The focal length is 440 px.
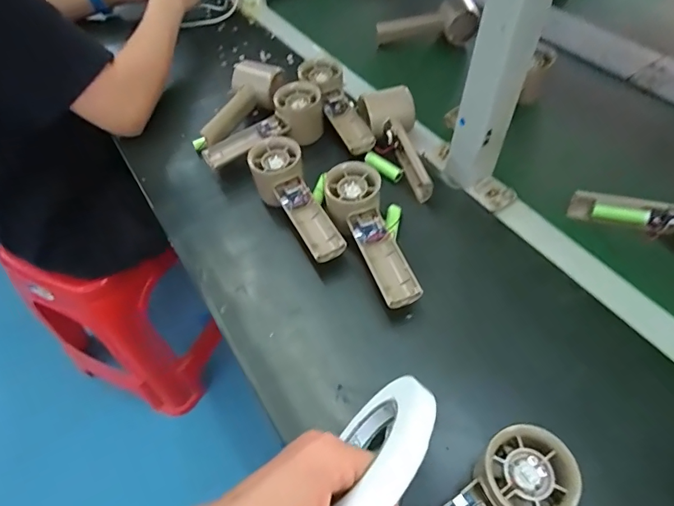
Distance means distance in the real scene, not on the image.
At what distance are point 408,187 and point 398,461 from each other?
1.065 feet

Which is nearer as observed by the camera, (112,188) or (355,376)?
(355,376)

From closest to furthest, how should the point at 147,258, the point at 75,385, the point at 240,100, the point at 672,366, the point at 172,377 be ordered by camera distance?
1. the point at 672,366
2. the point at 240,100
3. the point at 147,258
4. the point at 172,377
5. the point at 75,385

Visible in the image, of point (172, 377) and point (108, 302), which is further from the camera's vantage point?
point (172, 377)

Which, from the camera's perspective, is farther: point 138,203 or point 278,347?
point 138,203

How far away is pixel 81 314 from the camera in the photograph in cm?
87.5

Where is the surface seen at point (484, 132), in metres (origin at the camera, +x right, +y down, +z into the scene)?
(0.146, -0.119, 0.435)

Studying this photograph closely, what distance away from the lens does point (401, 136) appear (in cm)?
49.7

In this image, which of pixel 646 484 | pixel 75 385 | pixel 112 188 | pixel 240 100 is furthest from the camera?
pixel 75 385

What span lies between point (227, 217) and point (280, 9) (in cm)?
51.8

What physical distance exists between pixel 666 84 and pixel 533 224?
36.3cm

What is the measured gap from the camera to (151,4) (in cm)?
60.9

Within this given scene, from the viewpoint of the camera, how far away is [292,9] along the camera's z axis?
2.731 feet

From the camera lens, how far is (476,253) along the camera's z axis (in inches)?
17.70

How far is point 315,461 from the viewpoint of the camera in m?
0.25

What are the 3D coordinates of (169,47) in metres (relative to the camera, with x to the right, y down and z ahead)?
(-0.241, -0.295, 0.632)

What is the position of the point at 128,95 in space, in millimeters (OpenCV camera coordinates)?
(-269, -204, 568)

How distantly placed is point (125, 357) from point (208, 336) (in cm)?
18.9

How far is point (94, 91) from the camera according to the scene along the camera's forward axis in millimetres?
541

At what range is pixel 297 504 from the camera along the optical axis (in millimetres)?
236

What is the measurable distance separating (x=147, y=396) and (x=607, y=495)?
102.9 centimetres

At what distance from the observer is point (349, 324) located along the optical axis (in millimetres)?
406

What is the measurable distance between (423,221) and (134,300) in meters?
0.65
